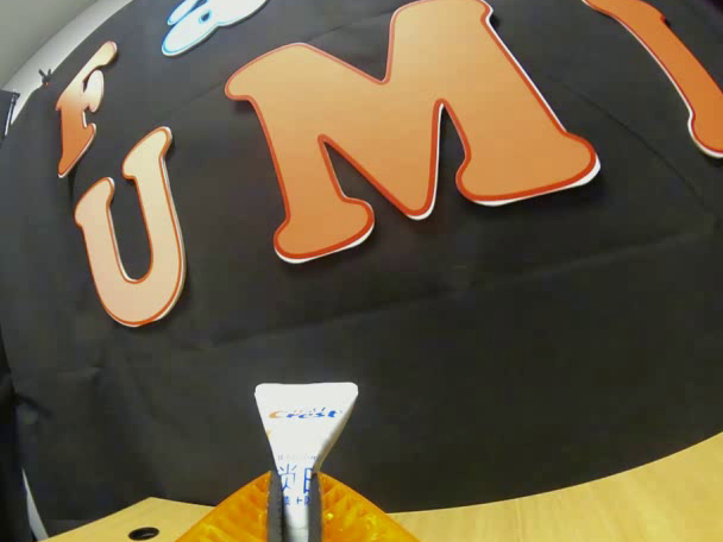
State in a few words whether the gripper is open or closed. Closed on an object.
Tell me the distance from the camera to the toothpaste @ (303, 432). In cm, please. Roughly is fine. I'd say 15 cm.
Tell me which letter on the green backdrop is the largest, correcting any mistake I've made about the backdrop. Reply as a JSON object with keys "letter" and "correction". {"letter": "M", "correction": "The backdrop is black, not green."}
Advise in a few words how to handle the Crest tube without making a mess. Grip it gently; don't squeeze hard.
